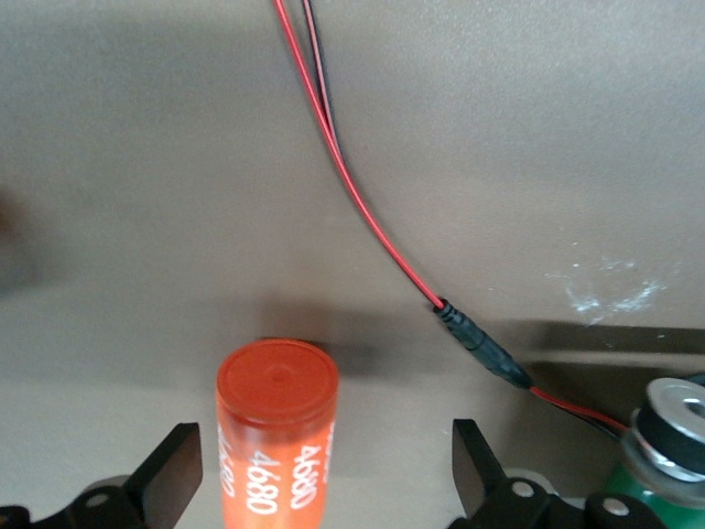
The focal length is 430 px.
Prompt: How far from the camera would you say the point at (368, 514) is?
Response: roughly 9.4in

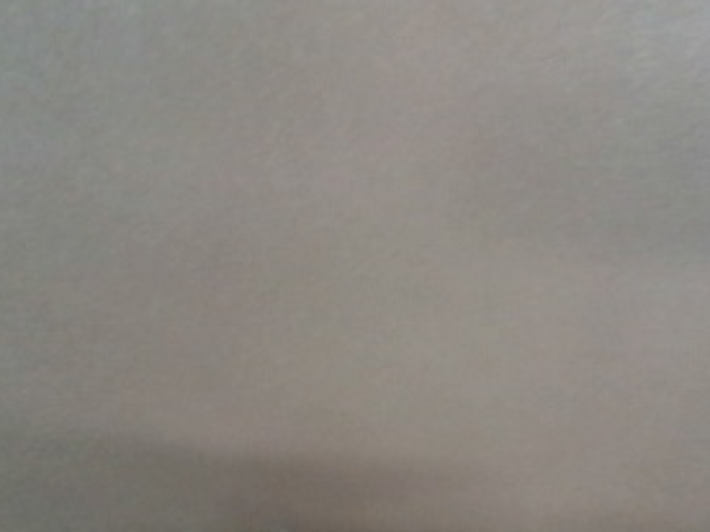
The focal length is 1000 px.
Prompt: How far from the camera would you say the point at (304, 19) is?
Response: roughly 6.8in

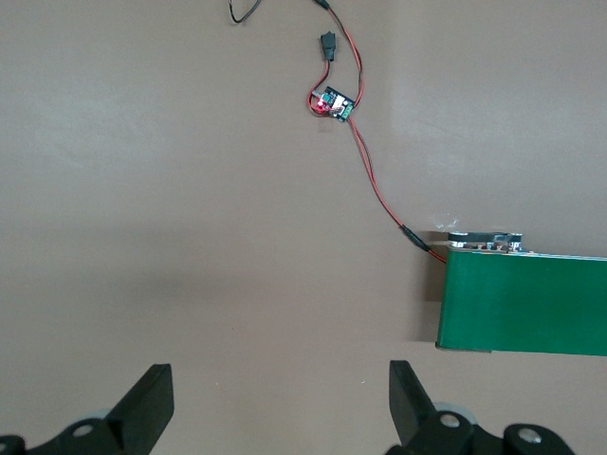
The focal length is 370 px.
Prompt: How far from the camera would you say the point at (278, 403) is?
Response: roughly 25.0in

